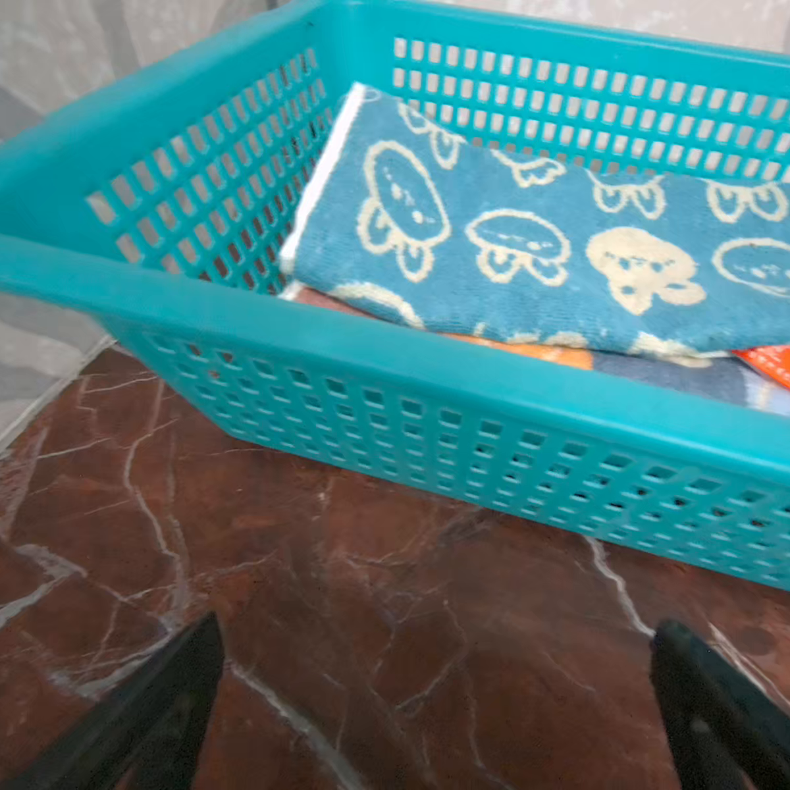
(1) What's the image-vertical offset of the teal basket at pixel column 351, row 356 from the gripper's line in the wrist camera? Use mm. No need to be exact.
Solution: up 57 millimeters
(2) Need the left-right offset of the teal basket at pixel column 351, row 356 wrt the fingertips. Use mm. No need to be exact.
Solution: left 14 millimeters
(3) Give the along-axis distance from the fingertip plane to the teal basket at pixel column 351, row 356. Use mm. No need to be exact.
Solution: 15 millimeters
